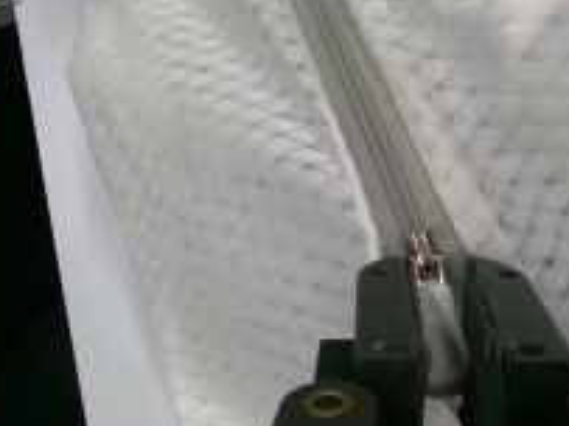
Do you think point x=43, y=119 or point x=107, y=105 is closer to the camera?
=> Point x=107, y=105
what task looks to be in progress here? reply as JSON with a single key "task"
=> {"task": "gripping a zipper pull to move the zipper"}
Compute the depth of point x=43, y=312 in camera coordinates.
=> 0.329 meters
Which sits further from the lens, point x=4, y=357 or the closed zipper seen at x=348, y=79?
=> Point x=4, y=357
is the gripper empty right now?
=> no, there's a pull tab between its jaws
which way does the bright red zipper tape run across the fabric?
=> it's grey, not red; runs top to bottom, slightly diagonal
Estimate the camera's range to point x=259, y=365.
=> 0.139 meters
